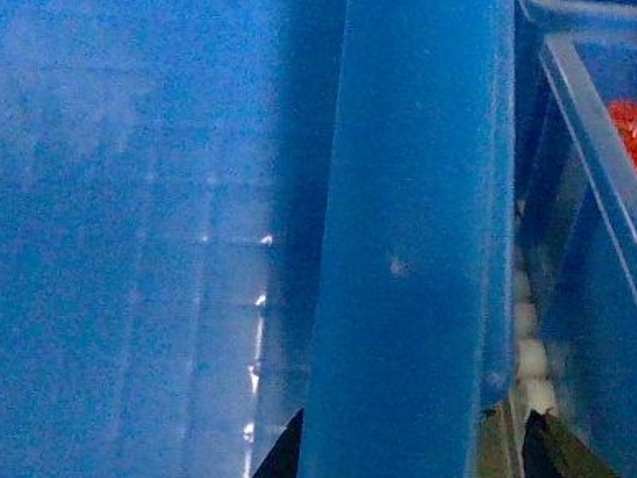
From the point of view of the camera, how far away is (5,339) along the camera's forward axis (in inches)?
8.85

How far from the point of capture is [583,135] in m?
0.347

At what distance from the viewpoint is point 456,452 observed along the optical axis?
64 mm

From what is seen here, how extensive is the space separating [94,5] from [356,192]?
221 mm

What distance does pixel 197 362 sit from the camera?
21.8cm

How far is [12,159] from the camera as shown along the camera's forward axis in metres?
0.249

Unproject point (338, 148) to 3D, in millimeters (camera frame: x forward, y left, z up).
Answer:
(74, -2, 10)

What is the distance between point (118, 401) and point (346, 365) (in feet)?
0.542

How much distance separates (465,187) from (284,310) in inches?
6.76

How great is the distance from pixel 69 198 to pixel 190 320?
0.063 m

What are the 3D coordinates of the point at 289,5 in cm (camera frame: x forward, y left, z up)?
(25.3, 1.0, 8.7)

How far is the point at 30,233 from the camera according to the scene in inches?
9.37

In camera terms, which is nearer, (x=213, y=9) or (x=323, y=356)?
(x=323, y=356)

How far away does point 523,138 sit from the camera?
447 millimetres

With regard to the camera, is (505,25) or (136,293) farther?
(136,293)

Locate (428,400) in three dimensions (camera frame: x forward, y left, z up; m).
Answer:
(0.065, -0.011, -0.016)

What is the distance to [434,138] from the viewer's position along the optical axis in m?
0.072

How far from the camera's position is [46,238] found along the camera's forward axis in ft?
0.773

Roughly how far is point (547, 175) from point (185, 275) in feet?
0.903

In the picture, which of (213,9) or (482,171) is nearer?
(482,171)

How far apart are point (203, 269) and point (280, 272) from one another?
2.7 centimetres
